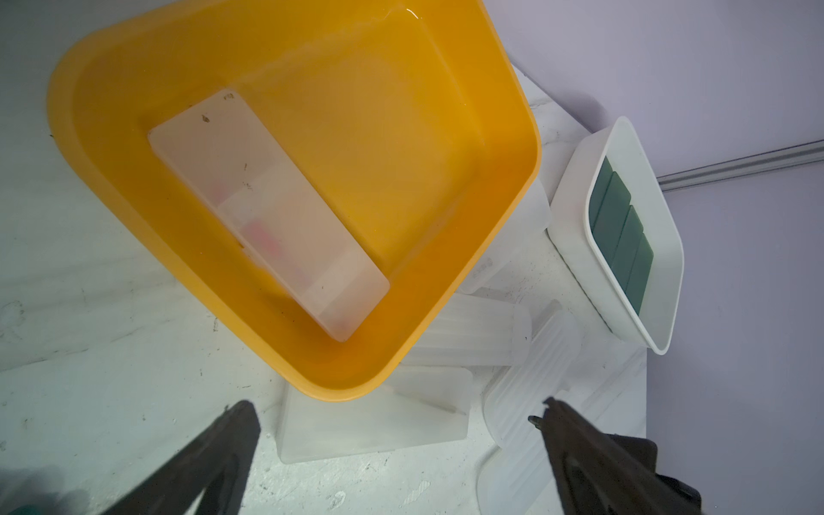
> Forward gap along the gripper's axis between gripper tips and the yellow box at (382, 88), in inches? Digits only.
11.5
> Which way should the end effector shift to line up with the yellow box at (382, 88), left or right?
left
